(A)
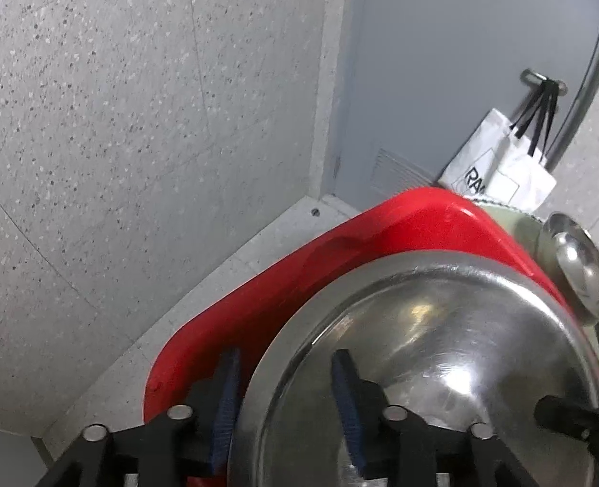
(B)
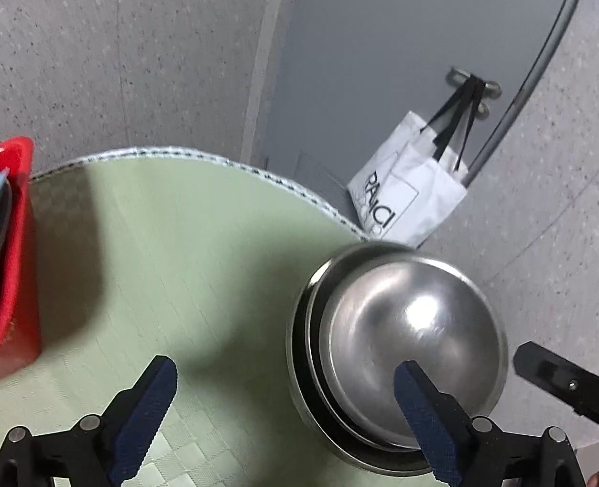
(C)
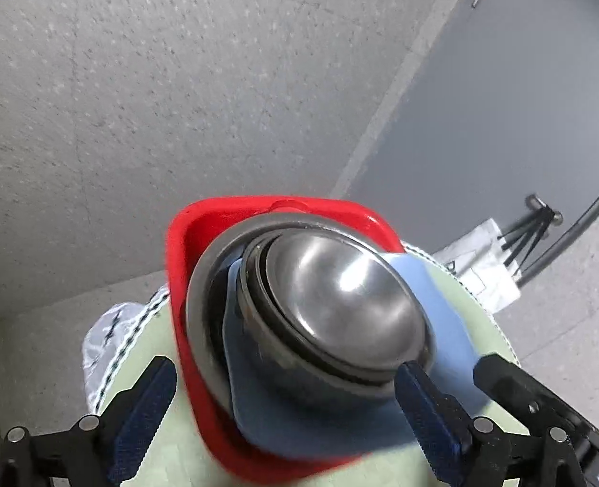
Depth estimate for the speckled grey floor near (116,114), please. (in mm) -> The speckled grey floor near (116,114) appears at a camera distance of 504 mm.
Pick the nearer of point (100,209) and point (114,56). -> Comparing point (100,209) with point (114,56), the nearer to the camera is point (114,56).
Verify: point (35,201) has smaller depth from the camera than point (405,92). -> yes
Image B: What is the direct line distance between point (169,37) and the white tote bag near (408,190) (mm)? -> Going straight from point (169,37) to the white tote bag near (408,190) covers 695 mm.
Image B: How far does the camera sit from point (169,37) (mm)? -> The z-distance from the camera to point (169,37) is 546 mm.
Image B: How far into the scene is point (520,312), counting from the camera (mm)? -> Looking through the camera, point (520,312) is about 497 mm away.
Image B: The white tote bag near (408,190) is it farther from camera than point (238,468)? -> yes
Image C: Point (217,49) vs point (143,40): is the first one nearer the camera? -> no
